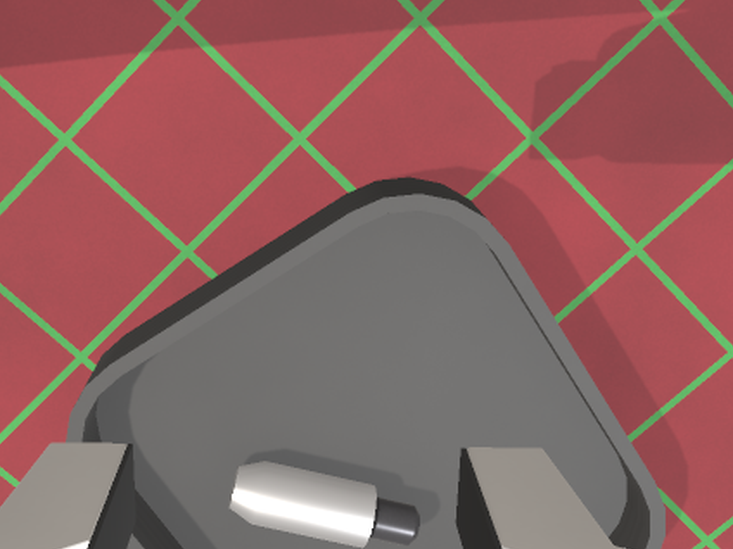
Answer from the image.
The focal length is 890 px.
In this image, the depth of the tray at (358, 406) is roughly 25.0 centimetres.
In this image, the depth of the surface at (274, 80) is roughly 22.4 centimetres.
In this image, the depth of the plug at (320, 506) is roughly 24.0 centimetres.
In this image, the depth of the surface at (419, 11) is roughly 22.2 centimetres.
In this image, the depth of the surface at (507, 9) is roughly 22.4 centimetres.
